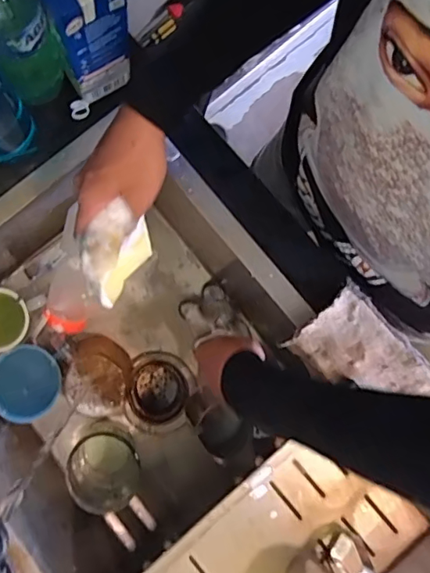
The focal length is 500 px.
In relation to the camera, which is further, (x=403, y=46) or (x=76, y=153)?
(x=76, y=153)

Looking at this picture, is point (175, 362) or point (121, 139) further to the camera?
point (175, 362)

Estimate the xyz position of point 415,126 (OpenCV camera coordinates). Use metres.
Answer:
(0.116, -0.096, 0.308)

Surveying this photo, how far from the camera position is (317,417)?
1.503ft

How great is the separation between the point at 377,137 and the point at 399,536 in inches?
17.91

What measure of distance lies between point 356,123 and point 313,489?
16.22 inches

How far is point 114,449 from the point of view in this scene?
73.5 cm

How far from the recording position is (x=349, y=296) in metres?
0.562

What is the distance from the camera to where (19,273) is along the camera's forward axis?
2.270 ft

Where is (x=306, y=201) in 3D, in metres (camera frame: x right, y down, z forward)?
(0.101, -0.100, 0.588)

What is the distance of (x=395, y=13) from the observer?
265 millimetres

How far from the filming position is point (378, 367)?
566mm

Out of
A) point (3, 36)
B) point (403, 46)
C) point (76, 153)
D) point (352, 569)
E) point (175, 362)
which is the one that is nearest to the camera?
point (403, 46)

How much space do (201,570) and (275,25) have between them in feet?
1.817

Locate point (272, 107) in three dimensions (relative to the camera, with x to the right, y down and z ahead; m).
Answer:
(0.163, -0.520, 1.436)

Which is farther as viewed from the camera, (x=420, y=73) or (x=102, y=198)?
(x=102, y=198)

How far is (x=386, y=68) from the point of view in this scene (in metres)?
0.289

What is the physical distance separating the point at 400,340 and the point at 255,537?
259 mm

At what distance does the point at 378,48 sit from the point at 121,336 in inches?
21.04

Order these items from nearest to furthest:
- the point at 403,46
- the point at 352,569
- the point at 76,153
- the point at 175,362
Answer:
the point at 403,46 < the point at 76,153 < the point at 352,569 < the point at 175,362

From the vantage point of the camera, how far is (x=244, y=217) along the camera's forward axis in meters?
0.558

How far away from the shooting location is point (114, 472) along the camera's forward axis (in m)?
0.706

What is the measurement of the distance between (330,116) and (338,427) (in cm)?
24.7
